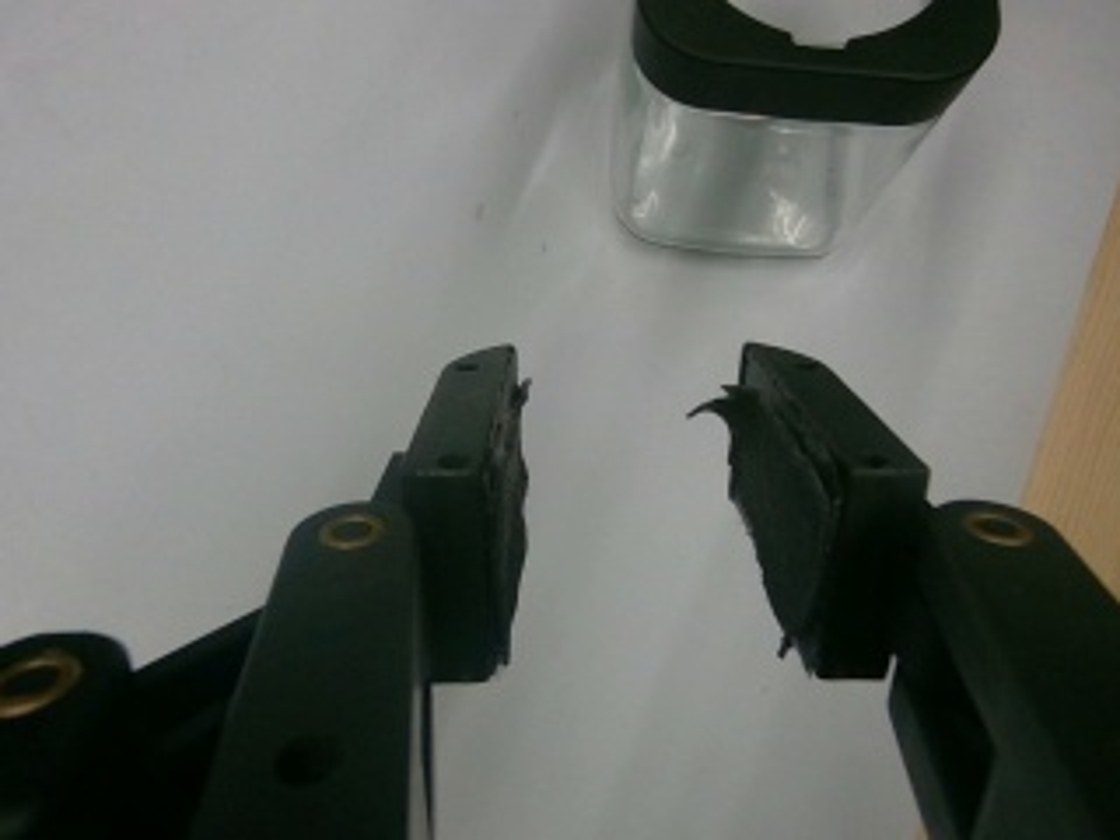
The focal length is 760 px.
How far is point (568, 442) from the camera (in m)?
0.209
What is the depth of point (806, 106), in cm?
15.4
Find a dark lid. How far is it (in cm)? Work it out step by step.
Position in the image: (726, 64)
Opposite edges: (638, 63), (978, 63)
Span in the image = 978 − 638 = 340 px
Physical span ≈ 6.7 cm
Distance from the camera = focal length × physical span ÷ span in the image = 760 × 6.7 ÷ 340 = 15.0 cm
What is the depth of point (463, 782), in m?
0.186
